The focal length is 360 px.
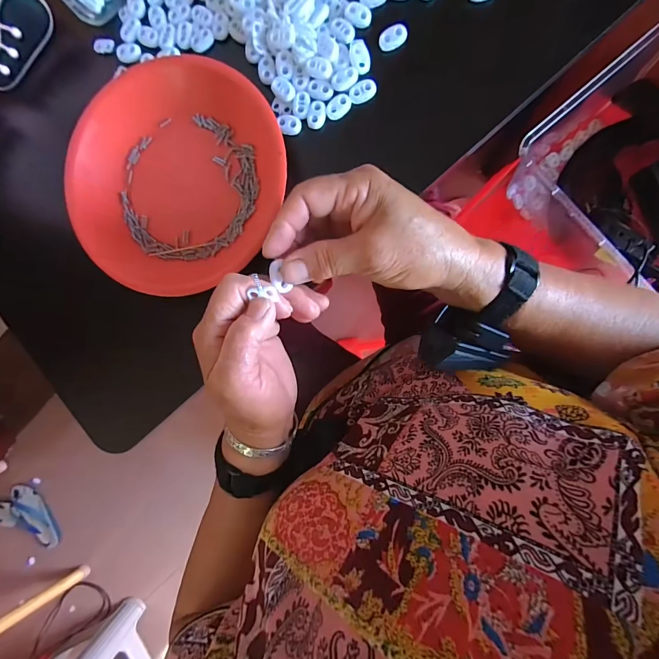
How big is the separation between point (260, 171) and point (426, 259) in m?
0.180

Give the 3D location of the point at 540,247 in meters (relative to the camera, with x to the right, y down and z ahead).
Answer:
(0.322, -0.126, 0.545)

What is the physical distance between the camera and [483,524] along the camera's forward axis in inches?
6.88

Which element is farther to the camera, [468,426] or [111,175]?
[111,175]

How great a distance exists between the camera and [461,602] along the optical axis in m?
0.157

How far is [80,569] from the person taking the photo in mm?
1177

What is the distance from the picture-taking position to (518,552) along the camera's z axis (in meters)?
0.158

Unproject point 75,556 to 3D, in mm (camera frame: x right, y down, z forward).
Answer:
(-861, 768, 1205)

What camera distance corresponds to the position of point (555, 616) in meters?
0.135

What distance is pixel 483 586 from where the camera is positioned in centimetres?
15.7

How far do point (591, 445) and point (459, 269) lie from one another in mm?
117

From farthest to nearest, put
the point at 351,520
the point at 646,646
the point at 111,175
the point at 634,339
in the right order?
the point at 111,175 > the point at 634,339 > the point at 351,520 > the point at 646,646

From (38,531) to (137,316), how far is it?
3.992 ft

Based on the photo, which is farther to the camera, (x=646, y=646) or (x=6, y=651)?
(x=6, y=651)

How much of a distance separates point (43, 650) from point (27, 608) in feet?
0.685

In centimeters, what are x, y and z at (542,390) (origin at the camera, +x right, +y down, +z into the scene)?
(13.3, 3.8, 22.2)

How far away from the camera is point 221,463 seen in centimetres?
26.3

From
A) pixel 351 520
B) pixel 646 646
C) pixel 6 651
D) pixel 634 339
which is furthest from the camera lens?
pixel 6 651

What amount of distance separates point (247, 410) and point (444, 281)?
14.8 cm

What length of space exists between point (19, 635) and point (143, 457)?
722 millimetres

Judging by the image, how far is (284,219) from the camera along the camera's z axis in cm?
21.7

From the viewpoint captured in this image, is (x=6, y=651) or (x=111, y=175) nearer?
(x=111, y=175)

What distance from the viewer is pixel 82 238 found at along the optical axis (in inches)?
12.24
